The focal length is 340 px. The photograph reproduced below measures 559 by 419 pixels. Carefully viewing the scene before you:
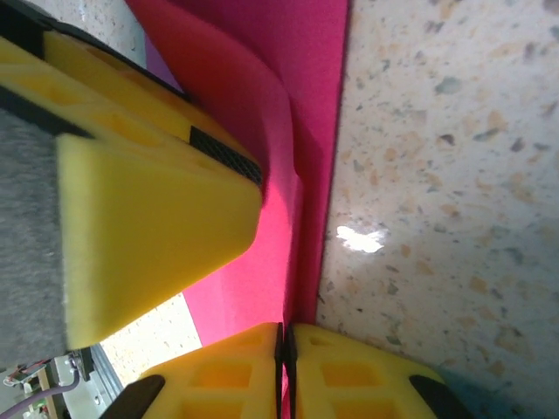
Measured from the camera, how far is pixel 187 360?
68 mm

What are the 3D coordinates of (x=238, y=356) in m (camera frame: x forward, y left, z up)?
(0.070, 0.009, -0.029)

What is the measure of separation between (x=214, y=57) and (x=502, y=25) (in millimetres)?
69

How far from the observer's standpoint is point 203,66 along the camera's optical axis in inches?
3.85

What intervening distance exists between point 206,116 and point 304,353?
0.07m

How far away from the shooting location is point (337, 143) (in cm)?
7.2

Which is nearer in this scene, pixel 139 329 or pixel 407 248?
pixel 407 248

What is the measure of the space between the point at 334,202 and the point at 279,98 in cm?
2.7

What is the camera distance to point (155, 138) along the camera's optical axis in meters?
0.06

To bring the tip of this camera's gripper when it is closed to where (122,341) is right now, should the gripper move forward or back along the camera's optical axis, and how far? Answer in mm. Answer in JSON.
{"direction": "forward", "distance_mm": 165}

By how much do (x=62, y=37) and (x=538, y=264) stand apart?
0.10 metres

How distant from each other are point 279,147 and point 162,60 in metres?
0.07

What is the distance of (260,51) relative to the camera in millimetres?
80

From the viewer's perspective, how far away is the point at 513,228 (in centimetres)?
5.1

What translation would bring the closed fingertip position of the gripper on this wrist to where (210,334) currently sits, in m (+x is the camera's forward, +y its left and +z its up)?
(0.045, 0.030, -0.015)

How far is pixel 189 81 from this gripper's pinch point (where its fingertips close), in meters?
0.08

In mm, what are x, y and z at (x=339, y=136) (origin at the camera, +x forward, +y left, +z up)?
(71, -12, 16)

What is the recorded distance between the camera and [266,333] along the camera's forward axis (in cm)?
8.1

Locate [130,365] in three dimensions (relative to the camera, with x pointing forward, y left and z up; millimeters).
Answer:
(255, 113, -115)

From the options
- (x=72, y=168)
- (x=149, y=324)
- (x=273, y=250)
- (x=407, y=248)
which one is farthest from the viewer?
(x=149, y=324)

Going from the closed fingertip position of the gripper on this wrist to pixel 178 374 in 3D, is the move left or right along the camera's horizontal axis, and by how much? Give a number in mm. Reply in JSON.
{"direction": "left", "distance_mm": 20}

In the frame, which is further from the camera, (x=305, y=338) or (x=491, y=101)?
(x=305, y=338)

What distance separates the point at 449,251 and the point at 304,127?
39 millimetres

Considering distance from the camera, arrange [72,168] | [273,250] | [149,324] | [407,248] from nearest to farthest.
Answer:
[72,168] → [407,248] → [273,250] → [149,324]

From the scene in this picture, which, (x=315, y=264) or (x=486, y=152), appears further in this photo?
(x=315, y=264)

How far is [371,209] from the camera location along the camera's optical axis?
6.9 cm

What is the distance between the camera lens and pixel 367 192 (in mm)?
69
